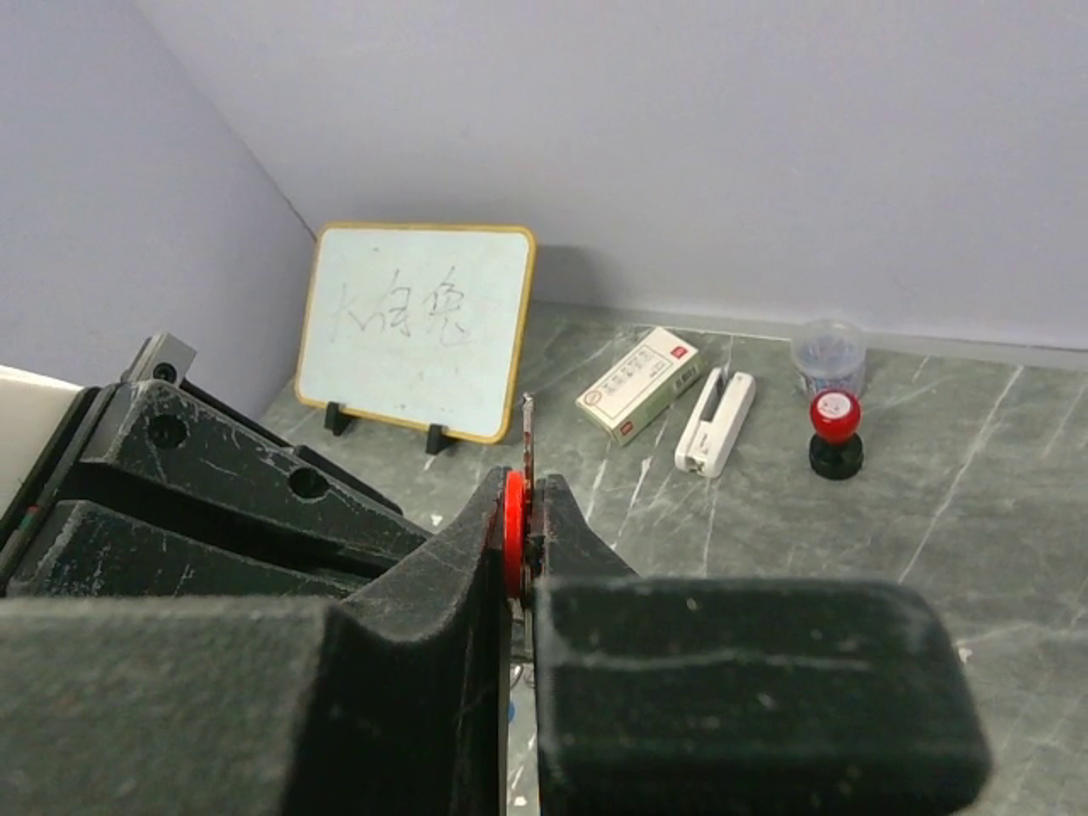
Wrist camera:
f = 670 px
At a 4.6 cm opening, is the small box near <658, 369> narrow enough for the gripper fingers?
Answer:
no
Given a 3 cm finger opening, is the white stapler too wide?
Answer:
yes
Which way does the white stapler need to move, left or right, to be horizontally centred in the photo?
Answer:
left
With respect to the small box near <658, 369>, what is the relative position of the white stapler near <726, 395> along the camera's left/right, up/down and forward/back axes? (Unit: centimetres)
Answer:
right: 5.5 cm, down: 2.4 cm and back: 3.1 cm
